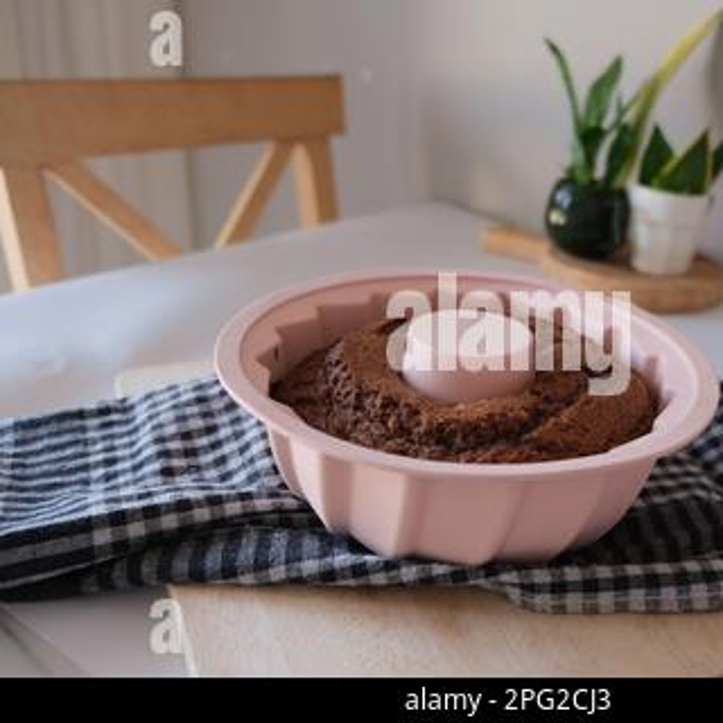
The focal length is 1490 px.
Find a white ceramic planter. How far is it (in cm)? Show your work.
Pixel: (665, 229)
Opposite edges: (663, 274), (669, 193)
Size in the image = sqrt((669 - 663)**2 + (274 - 193)**2) = 81 px
Real size ~ 6.7 cm
Depth = focal length * real size / size in the image = 1490 * 6.7 / 81 = 123.2 cm
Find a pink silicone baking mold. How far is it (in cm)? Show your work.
Pixel: (450, 489)
Opposite edges: (224, 385), (649, 471)
Size in the image = sqrt((649 - 224)**2 + (471 - 385)**2) = 434 px
Real size ~ 23.2 cm
Depth = focal length * real size / size in the image = 1490 * 23.2 / 434 = 79.6 cm
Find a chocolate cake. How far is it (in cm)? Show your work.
Pixel: (457, 428)
Opposite edges: (272, 392), (647, 428)
Size in the image = sqrt((647 - 272)**2 + (428 - 392)**2) = 377 px
Real size ~ 20.7 cm
Depth = focal length * real size / size in the image = 1490 * 20.7 / 377 = 81.8 cm
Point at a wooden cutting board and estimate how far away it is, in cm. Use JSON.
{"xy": [462, 626], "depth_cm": 79.3}
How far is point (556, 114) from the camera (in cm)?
139.1
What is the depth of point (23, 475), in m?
0.883
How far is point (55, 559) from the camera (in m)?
0.805
